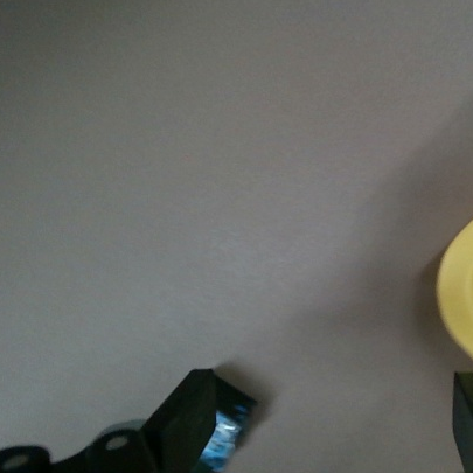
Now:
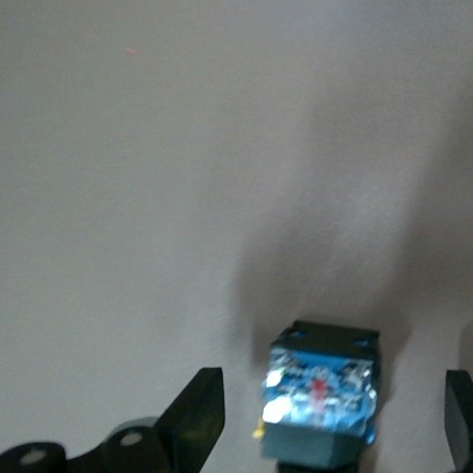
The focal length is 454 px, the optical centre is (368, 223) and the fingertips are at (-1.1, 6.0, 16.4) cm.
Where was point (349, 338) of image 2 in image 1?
[234, 402]
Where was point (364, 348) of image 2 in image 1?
[241, 413]
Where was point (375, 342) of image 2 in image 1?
[250, 409]
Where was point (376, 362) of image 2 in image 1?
[243, 426]
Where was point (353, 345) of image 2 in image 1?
[233, 407]
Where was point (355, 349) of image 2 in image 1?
[235, 412]
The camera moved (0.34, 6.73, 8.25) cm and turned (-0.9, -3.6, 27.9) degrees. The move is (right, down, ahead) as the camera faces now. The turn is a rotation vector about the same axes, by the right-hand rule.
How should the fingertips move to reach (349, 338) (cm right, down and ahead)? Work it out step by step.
In image 1: (234, 402)
Lens distortion: small
With the camera's turn undone = (234, 402) rotated by (0.9, 3.6, -27.9) degrees = (359, 427)
Disparity in y = 427 - 338 = 89 px
Pixels from centre = 427 - 223 = 204 px
Depth = (focal length · move down - pixels from centre · move ahead) / disparity = (454 · 6.73 - 204 · 8.25) / 89 = (3055.42 - 1683) / 89 = 1372.42 / 89 = 15.4 cm
Right of the camera = (x - centre x) · depth / focal length = (349 - 368) · 15.4 / 454 = -0.6 cm
Down from the camera = (y - centre y) · depth / focal length = (338 - 223) · 15.4 / 454 = 3.9 cm
Offset = (right, down, depth) - fingertips = (-0.6, 3.9, 15.4) - (-1.1, 6.0, 16.4) = (0.5, -2.1, -1.0) cm
Would the fingertips close on that exact spot? no
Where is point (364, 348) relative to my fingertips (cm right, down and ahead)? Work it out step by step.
In image 1: (241, 413)
Lens distortion: small
With the camera's turn undone = (241, 413) rotated by (0.9, 3.6, -27.9) degrees = (371, 433)
Disparity in y = 433 - 348 = 85 px
Pixels from centre = 433 - 223 = 210 px
Depth = (focal length · move down - pixels from centre · move ahead) / disparity = (454 · 6.73 - 210 · 8.25) / 85 = (3055.42 - 1732.5) / 85 = 1322.92 / 85 = 15.6 cm
Right of the camera = (x - centre x) · depth / focal length = (364 - 368) · 15.6 / 454 = -0.1 cm
Down from the camera = (y - centre y) · depth / focal length = (348 - 223) · 15.6 / 454 = 4.3 cm
Offset = (right, down, depth) - fingertips = (-0.1, 4.3, 15.6) - (-1.1, 6.0, 16.4) = (1.0, -1.7, -0.8) cm
Would the fingertips close on that exact spot? maybe
